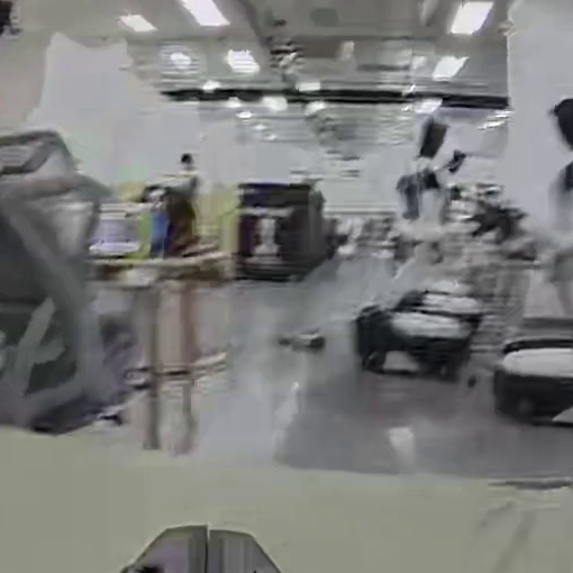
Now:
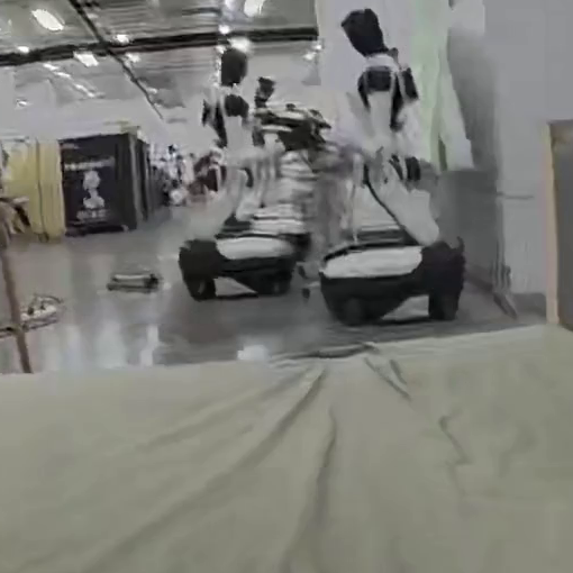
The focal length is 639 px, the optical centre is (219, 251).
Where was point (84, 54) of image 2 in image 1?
[272, 99]
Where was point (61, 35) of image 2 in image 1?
[251, 77]
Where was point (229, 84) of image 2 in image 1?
[426, 157]
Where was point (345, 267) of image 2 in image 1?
[524, 364]
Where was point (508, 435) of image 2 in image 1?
out of view
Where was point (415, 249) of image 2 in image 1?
out of view
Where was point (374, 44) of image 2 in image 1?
out of view
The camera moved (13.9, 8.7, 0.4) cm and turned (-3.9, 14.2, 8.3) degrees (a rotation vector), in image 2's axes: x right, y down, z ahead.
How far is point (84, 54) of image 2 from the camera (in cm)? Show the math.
In image 1: (272, 99)
Lens distortion: too large to triangulate
Depth ≈ 745.7 cm
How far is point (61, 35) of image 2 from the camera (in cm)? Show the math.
In image 1: (251, 77)
Lens distortion: too large to triangulate
Depth ≈ 762.2 cm
